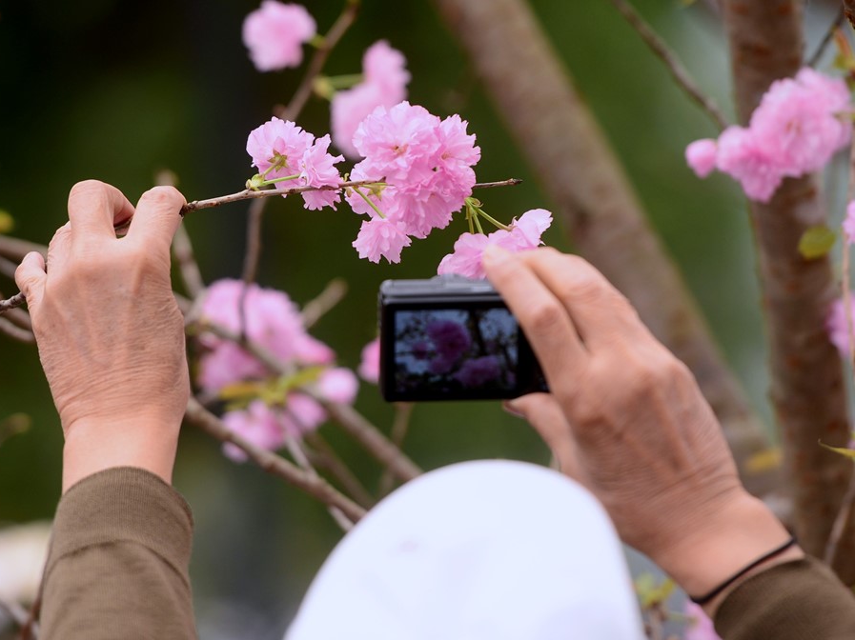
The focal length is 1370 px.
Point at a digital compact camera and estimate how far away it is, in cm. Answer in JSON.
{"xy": [452, 342], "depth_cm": 60.2}
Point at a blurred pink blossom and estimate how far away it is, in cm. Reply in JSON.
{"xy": [782, 134], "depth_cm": 83.3}
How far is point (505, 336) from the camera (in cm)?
60.3
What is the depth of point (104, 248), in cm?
57.9
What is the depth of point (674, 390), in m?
0.569
